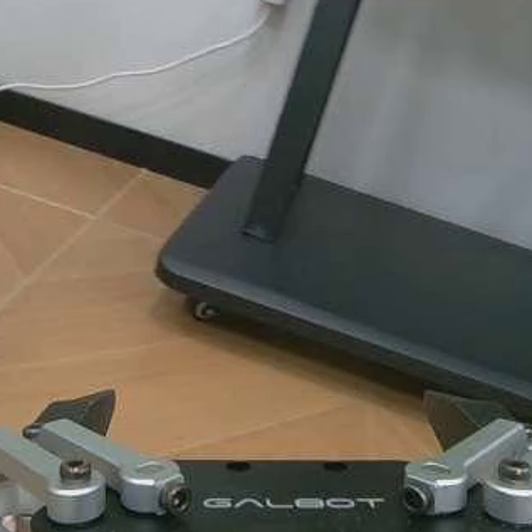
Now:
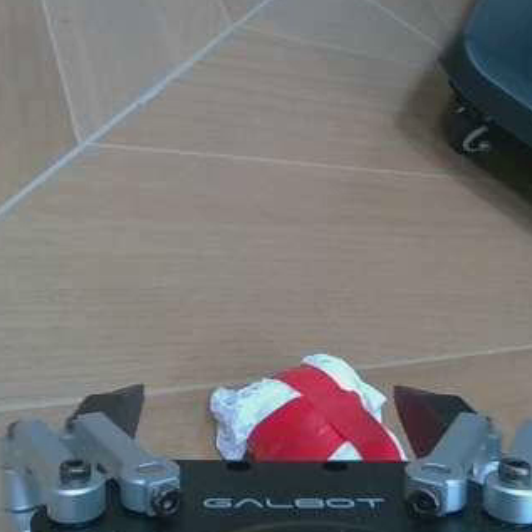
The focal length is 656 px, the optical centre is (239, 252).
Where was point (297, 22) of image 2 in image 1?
[76, 265]
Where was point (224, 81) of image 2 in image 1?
[16, 319]
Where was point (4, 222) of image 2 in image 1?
out of view
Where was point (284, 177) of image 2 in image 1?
[59, 369]
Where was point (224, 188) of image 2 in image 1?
[14, 387]
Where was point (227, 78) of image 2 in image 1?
[19, 317]
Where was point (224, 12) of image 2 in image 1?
[19, 273]
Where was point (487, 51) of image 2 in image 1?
[177, 257]
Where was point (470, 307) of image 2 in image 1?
[197, 418]
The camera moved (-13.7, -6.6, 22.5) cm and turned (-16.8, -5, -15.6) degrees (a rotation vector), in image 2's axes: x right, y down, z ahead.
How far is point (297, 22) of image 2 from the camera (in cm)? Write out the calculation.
In image 1: (76, 265)
Lens distortion: small
Corrected for the turn = (76, 265) rotated by (16.8, 5, 15.6) degrees = (158, 33)
Parallax in x = 158 - 297 = -139 px
Pixels from centre = 158 - 239 = -81 px
Depth = (focal length * move right - pixels from centre * move ahead) / parallax = (656 * (-13.7) - (-81) * 22.5) / (-139) = (-8987.2 - (-1822.5)) / (-139) = -7164.7 / (-139) = 51.5 cm
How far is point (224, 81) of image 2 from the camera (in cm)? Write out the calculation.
In image 1: (16, 319)
Lens distortion: small
Corrected for the turn = (16, 319) rotated by (16.8, 5, 15.6) degrees = (90, 72)
Parallax in x = 90 - 224 = -134 px
Pixels from centre = 90 - 239 = -149 px
Depth = (focal length * move right - pixels from centre * move ahead) / parallax = (656 * (-13.7) - (-149) * 22.5) / (-134) = (-8987.2 - (-3352.5)) / (-134) = -5634.7 / (-134) = 42.0 cm
